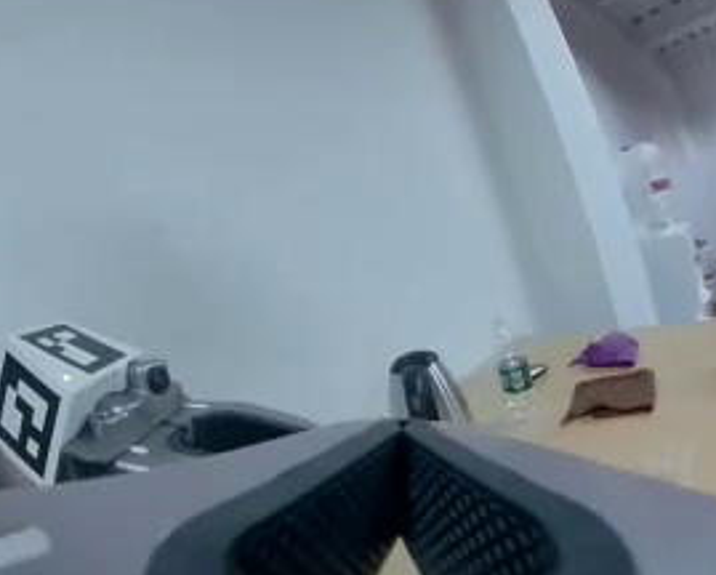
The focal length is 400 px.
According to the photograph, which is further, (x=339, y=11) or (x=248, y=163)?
(x=339, y=11)

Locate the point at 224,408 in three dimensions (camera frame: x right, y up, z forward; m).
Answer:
(-0.084, -0.077, 0.253)

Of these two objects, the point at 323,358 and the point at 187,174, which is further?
the point at 323,358

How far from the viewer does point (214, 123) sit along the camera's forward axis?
0.875 metres

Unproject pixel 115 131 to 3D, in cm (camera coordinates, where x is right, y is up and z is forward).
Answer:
(-51.7, 31.0, 75.4)

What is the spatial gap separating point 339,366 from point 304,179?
0.471 metres

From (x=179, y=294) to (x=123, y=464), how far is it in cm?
66.7

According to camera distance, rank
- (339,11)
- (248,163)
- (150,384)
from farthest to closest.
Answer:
(339,11) → (248,163) → (150,384)

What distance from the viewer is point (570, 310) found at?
1428mm

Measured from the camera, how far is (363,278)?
1057 millimetres

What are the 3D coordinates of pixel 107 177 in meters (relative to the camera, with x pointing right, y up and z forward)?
(-0.511, 0.209, 0.741)

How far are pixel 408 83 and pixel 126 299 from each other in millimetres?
1079

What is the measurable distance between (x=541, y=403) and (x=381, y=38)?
1.221 m

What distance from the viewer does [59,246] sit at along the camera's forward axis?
684 mm

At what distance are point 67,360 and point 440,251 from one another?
3.657ft

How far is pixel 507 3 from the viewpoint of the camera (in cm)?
127.6

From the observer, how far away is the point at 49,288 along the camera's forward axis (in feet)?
2.190

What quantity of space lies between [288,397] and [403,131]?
33.58 inches

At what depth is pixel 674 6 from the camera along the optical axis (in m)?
3.187

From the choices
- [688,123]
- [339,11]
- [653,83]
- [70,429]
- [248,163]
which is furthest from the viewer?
[688,123]

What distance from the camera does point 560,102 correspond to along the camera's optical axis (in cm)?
135.1

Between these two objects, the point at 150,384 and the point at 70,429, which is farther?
the point at 150,384

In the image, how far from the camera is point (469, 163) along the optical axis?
4.518ft
